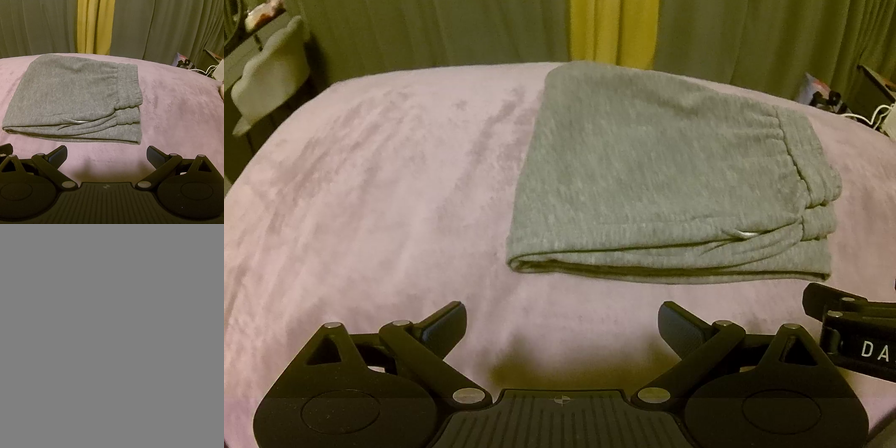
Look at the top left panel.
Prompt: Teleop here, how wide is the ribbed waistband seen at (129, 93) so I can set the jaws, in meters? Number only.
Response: 0.047

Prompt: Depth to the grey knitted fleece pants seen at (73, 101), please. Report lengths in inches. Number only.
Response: 11.3

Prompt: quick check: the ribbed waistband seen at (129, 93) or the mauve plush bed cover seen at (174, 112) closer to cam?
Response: ribbed waistband

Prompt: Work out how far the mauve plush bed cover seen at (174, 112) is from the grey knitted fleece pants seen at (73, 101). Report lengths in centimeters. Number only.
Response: 27.7

